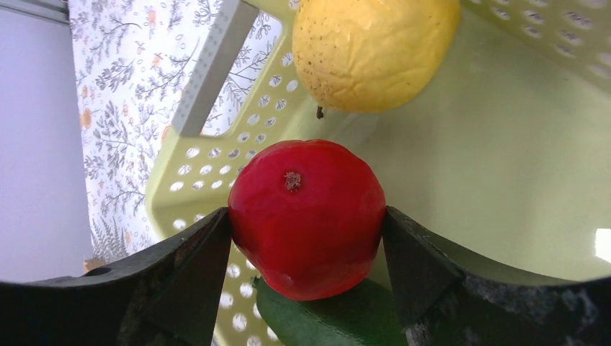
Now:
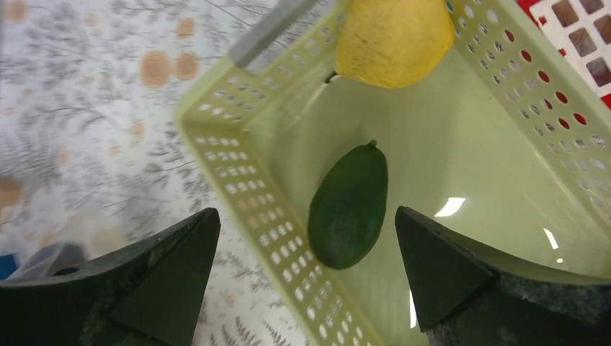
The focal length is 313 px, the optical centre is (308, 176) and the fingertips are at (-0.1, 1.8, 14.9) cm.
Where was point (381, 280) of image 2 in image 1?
out of view
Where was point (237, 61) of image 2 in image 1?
[182, 132]
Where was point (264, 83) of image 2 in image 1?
[240, 141]
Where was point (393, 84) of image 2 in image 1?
[381, 106]
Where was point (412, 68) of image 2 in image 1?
[391, 78]
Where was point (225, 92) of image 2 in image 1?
[192, 165]
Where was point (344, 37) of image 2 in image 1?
[296, 64]
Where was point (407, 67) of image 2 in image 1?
[382, 79]
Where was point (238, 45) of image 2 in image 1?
[177, 113]
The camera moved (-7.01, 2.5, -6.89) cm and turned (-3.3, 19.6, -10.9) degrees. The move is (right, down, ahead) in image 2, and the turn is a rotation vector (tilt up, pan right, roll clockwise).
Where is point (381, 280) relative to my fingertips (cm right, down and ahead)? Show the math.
Same point in image 1: out of view, so can't triangulate
Estimated depth ≈ 26.7 cm
Right of the camera = (x - centre x) * depth / focal length = (381 - 308) * 26.7 / 313 = 6.2 cm
Down from the camera = (y - centre y) * depth / focal length = (280 - 176) * 26.7 / 313 = 8.9 cm
From the fingertips = (right, down, depth) - fingertips = (6.2, 8.9, 26.7) - (-0.1, 1.8, 14.9) = (6.3, 7.1, 11.8) cm
Would closing now pinch that exact spot? no
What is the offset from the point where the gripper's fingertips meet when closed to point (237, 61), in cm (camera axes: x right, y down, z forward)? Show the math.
Same point in image 1: (182, 132)
Lens distortion: small
Without the rotation = (182, 132) rotated by (3.3, -19.6, 10.9) degrees = (45, 60)
Parallax in x = 45 - 237 = -192 px
Pixels from centre = 45 - 308 = -263 px
Depth = (focal length * move right - pixels from centre * move ahead) / parallax = (313 * (-7.01) - (-263) * (-6.89)) / (-192) = (-2194.13 - 1812.07) / (-192) = -4006.2 / (-192) = 20.9 cm
Right of the camera = (x - centre x) * depth / focal length = (237 - 308) * 20.9 / 313 = -4.7 cm
Down from the camera = (y - centre y) * depth / focal length = (61 - 176) * 20.9 / 313 = -7.7 cm
From the fingertips = (right, down, depth) - fingertips = (-4.7, -7.7, 20.9) - (-0.1, 1.8, 14.9) = (-4.6, -9.5, 6.0) cm
Would closing now pinch that exact spot? no
